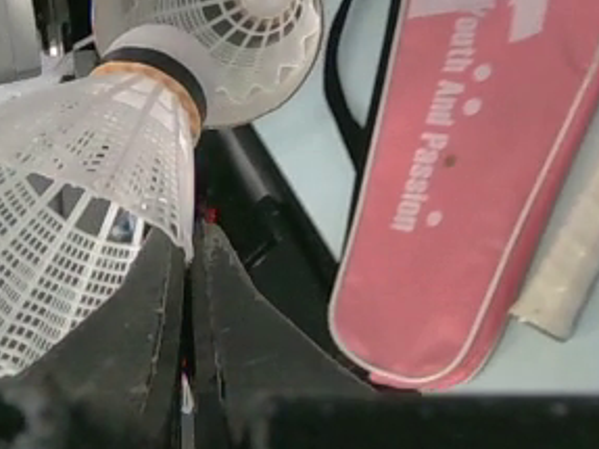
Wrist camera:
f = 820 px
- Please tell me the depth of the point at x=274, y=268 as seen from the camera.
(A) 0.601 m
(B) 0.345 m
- A
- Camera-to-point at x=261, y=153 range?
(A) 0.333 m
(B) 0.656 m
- B
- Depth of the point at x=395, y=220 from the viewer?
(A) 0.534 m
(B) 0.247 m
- A
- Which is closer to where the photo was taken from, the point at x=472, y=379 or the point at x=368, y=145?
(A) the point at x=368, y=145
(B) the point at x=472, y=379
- B
